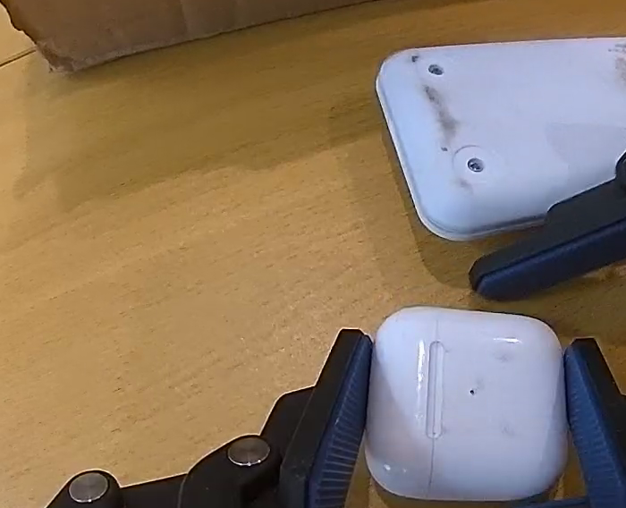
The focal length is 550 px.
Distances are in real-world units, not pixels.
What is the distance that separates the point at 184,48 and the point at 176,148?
0.147 ft

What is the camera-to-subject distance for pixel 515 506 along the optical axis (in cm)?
11.9

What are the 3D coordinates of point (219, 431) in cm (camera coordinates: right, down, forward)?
(-2.4, 4.3, 12.8)

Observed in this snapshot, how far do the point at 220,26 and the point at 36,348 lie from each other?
123 mm

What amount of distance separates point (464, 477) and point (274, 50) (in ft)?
0.481

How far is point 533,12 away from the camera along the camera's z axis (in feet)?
0.630

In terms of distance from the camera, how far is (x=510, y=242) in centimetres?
14.5

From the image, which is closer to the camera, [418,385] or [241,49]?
[418,385]

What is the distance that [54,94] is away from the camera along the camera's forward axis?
0.590 ft

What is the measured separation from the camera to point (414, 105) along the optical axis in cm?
14.5

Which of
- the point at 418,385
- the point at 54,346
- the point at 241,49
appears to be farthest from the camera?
the point at 241,49

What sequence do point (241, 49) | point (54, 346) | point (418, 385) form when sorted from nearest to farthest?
1. point (418, 385)
2. point (54, 346)
3. point (241, 49)

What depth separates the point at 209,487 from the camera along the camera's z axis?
0.074 meters

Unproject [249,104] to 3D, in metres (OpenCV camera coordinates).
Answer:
(-0.021, -0.047, 0.172)

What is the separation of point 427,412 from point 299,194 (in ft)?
0.244

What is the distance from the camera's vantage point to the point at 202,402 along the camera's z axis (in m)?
0.131

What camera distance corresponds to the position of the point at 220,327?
0.140m

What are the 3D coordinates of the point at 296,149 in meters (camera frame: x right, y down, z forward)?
(-0.005, -0.031, 0.163)

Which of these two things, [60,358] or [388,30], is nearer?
[60,358]

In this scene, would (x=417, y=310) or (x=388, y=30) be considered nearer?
(x=417, y=310)

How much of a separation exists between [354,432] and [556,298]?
7.7 cm

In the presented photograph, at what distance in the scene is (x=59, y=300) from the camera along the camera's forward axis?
0.145 metres
